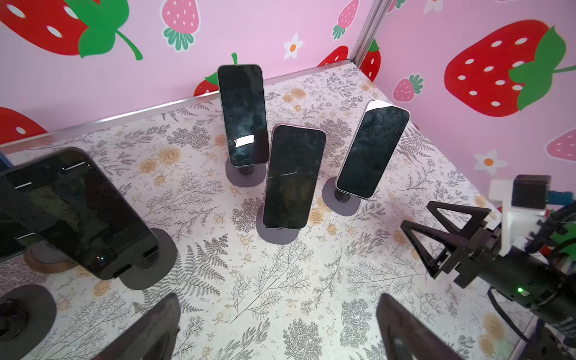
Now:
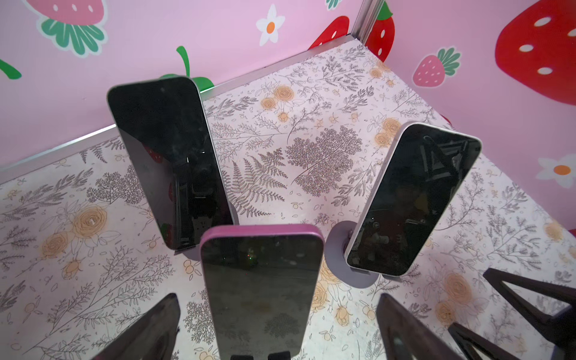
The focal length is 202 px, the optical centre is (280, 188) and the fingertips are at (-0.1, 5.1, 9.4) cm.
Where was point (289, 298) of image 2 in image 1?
[307, 178]
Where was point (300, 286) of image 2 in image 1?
[313, 164]
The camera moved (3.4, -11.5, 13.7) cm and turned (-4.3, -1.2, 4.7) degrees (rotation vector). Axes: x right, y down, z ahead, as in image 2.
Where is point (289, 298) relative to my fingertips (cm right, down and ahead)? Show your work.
In image 1: (307, 178)
Lens distortion: small
With the camera's turn undone = (307, 178) rotated by (4.3, 1.2, -4.7) degrees = (310, 160)
Parallax in y = 160 - 298 = -138 px
Pixels from centre = 160 - 188 = -28 px
Depth = (focal length × move down - pixels from centre × move ahead) / parallax = (202 × (-11.5) - (-28) × 13.7) / (-138) = (-2323 - (-383.6)) / (-138) = -1939.4 / (-138) = 14.1 cm
Right of the camera ≈ 0.6 cm
Down from the camera ≈ 7.2 cm
From the fingertips = (right, down, depth) - fingertips = (0.6, 7.2, 14.1) - (-0.1, 5.1, 9.4) = (0.7, 2.1, 4.7) cm
Would the fingertips close on that exact spot? no
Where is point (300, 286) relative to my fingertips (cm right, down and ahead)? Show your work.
In image 1: (313, 164)
Lens distortion: small
With the camera's turn undone = (313, 164) rotated by (4.3, 1.2, -4.7) degrees = (315, 146)
Parallax in y = 146 - 286 = -140 px
Pixels from centre = 146 - 188 = -42 px
Depth = (focal length × move down - pixels from centre × move ahead) / parallax = (202 × (-11.5) - (-42) × 13.7) / (-140) = (-2323 - (-575.4)) / (-140) = -1747.6 / (-140) = 12.5 cm
Right of the camera ≈ 1.3 cm
Down from the camera ≈ 5.6 cm
From the fingertips = (right, down, depth) - fingertips = (1.3, 5.6, 12.5) - (-0.1, 5.1, 9.4) = (1.4, 0.5, 3.1) cm
Would the fingertips close on that exact spot? no
